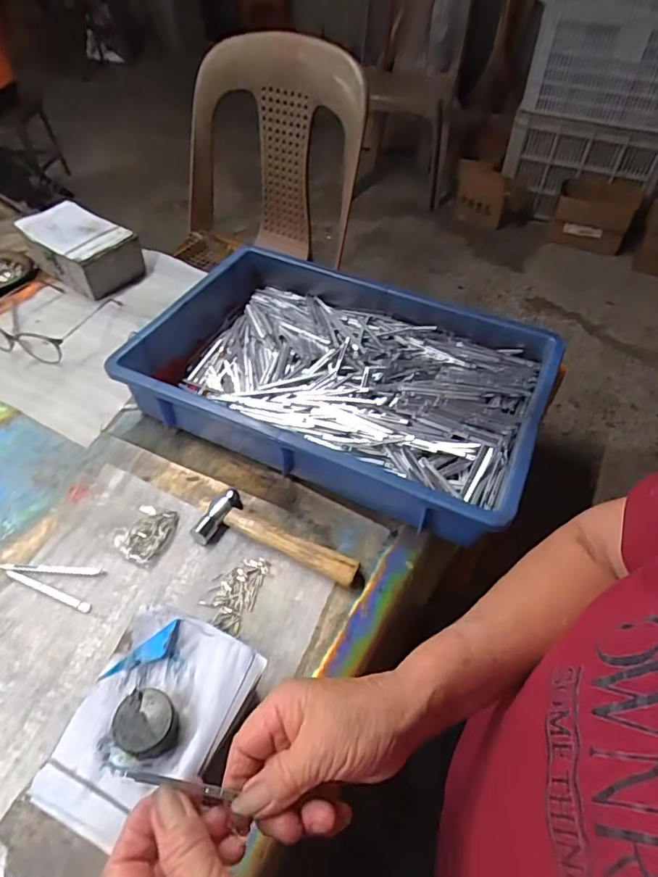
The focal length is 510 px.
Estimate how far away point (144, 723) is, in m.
0.333
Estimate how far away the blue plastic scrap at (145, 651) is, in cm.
37.7
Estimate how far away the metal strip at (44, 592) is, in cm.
45.1
